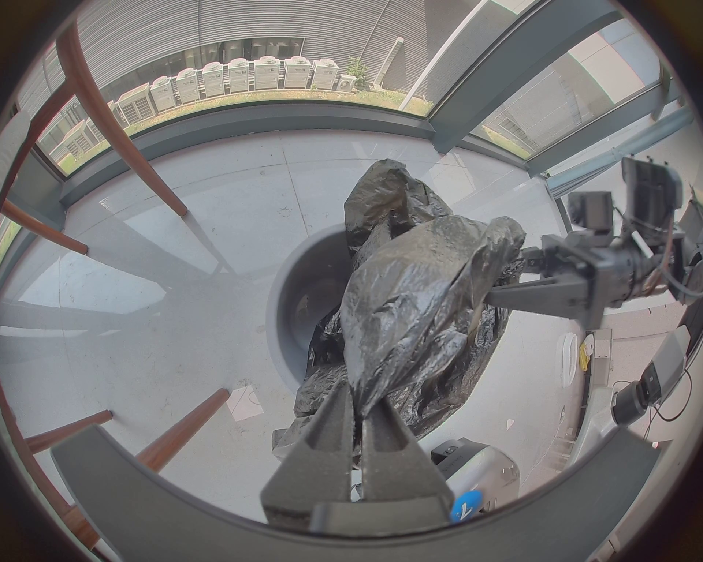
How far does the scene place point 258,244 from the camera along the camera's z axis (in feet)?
1.31

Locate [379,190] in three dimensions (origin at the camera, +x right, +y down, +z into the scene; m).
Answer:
(0.024, -0.078, 0.152)

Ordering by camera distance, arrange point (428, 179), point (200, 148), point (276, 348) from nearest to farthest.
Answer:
point (276, 348)
point (200, 148)
point (428, 179)

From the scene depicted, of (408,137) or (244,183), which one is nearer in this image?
(244,183)

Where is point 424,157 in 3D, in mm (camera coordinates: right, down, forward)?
(297, -505, 660)

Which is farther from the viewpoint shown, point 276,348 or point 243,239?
point 243,239

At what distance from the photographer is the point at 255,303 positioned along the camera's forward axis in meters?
0.38

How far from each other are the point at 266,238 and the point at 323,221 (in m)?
0.15

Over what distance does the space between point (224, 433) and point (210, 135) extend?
750mm

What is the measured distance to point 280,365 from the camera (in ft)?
0.53

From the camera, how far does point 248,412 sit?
328mm

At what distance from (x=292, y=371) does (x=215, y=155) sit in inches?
22.75

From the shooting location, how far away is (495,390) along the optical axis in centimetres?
57.8

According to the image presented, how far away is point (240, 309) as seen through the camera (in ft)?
1.20

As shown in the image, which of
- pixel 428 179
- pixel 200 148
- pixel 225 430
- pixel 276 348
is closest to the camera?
pixel 276 348

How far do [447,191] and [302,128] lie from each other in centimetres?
57.4

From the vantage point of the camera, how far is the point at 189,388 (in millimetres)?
294

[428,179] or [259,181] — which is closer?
[259,181]

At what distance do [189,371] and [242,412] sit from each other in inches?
5.59

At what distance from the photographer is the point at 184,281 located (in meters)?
0.33

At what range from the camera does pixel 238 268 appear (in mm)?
377

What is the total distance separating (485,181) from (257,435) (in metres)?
1.38

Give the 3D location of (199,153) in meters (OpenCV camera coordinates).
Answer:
(-0.419, -0.353, 0.373)
